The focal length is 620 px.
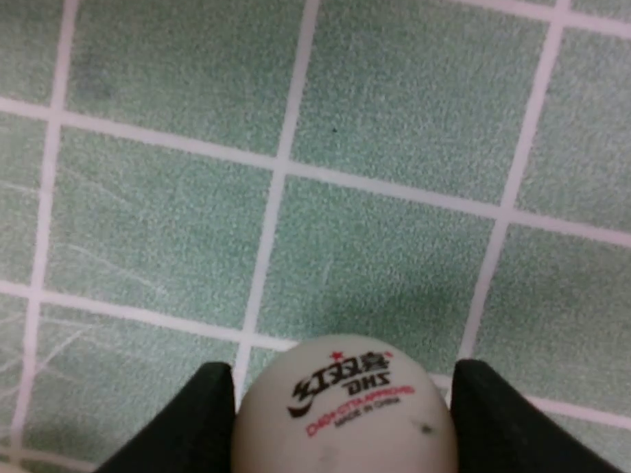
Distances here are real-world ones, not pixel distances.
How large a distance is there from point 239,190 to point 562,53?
0.072 meters

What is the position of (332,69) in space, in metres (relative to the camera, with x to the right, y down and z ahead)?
(0.004, -0.034, 0.129)

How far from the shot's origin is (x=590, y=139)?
12.9cm

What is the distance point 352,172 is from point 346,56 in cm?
2.4

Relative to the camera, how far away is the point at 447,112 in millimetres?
129

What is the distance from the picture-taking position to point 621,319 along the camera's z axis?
0.135 m

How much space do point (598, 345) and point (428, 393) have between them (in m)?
0.054

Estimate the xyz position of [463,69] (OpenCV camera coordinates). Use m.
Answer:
(0.030, -0.034, 0.127)

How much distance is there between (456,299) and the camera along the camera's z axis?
0.446 feet

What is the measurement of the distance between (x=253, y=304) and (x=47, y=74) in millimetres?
65

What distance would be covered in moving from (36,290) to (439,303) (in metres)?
0.090

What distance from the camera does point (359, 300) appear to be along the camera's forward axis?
0.137 meters

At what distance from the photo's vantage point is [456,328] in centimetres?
13.7

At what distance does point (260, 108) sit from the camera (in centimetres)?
13.1

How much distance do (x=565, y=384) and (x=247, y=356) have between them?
71 mm

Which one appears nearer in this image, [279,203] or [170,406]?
[170,406]

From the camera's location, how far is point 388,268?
135 mm

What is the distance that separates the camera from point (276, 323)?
0.456 ft

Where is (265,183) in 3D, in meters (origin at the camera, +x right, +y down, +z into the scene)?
(-0.011, -0.011, 0.134)

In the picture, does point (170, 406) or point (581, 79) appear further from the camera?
point (581, 79)
